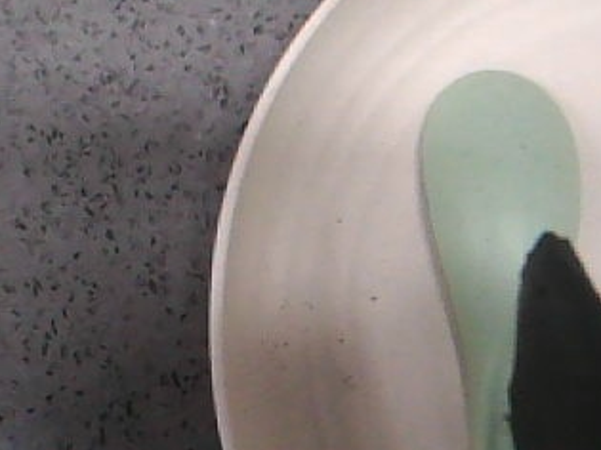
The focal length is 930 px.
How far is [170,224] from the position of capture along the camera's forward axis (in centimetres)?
22.9

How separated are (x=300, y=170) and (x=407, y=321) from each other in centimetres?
4.4

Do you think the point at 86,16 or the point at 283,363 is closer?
the point at 283,363

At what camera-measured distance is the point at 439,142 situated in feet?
0.741

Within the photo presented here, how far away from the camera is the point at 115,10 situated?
0.238 m

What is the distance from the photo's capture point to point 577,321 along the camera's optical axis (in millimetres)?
99

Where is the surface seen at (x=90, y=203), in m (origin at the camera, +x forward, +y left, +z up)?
(0.228, 0.052, 0.005)

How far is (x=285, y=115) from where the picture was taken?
0.210m

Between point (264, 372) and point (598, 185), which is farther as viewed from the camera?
point (598, 185)

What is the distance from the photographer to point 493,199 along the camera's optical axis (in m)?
0.219

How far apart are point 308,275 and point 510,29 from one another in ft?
0.265

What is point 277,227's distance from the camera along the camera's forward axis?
216 millimetres

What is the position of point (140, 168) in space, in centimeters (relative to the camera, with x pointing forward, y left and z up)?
(23.1, 4.0, 1.4)

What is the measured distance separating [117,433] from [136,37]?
0.098 metres

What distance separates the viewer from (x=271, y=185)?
21.3cm

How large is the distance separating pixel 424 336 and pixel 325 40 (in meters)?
0.074

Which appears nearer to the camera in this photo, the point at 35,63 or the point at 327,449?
the point at 327,449

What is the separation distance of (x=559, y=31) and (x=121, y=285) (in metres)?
0.126

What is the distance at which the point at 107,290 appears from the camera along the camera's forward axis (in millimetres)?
225

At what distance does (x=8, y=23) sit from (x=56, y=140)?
34 millimetres

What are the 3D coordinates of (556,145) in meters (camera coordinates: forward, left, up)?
(0.220, -0.059, 0.019)
